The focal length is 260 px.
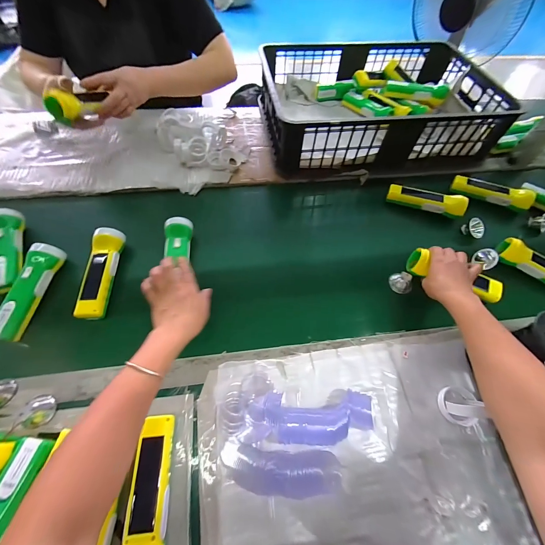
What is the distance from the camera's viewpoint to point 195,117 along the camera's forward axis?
2.498 feet

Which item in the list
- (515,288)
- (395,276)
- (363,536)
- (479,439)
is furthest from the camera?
(515,288)

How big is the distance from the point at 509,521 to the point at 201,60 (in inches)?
41.72

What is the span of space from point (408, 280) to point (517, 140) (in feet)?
1.927

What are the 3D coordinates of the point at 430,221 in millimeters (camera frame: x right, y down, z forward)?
(384, -122, 626)

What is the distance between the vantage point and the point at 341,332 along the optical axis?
0.578 meters

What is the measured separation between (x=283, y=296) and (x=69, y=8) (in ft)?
2.921

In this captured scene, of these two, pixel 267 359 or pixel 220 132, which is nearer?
pixel 267 359

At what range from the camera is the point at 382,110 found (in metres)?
0.743

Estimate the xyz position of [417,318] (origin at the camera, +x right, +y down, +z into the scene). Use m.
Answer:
(0.273, 0.088, 0.488)

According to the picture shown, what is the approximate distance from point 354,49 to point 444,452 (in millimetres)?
1013

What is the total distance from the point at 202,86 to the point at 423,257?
72.1 cm

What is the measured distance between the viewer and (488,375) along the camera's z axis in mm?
308

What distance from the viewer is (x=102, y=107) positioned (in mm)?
588

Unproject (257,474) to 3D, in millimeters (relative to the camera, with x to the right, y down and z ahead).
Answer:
(-19, 261, 334)

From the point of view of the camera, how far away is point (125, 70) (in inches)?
23.07

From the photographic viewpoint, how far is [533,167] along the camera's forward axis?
2.344ft

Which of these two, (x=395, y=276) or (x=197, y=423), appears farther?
(x=395, y=276)

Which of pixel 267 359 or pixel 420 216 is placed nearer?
pixel 267 359

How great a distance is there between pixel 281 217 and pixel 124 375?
0.508m

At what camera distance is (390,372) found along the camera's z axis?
420 millimetres

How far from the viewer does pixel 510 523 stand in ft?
1.093

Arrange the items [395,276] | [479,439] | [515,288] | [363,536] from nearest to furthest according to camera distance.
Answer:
[363,536] → [479,439] → [395,276] → [515,288]
